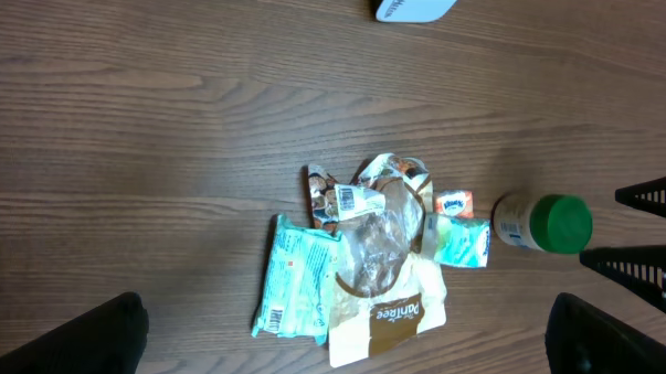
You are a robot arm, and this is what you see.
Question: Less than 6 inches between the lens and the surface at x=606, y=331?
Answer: Yes.

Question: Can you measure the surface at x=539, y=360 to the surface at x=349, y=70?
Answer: Roughly 17.9 inches.

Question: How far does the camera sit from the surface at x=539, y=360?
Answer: Depth: 18.9 inches.

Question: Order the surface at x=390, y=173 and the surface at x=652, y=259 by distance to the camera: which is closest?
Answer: The surface at x=652, y=259 sits closer.

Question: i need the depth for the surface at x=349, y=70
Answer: Somewhere near 16.0 inches.

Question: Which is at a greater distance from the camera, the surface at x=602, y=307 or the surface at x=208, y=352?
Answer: That would be the surface at x=602, y=307.

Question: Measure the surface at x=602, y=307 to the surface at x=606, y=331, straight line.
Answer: ~22.5 inches

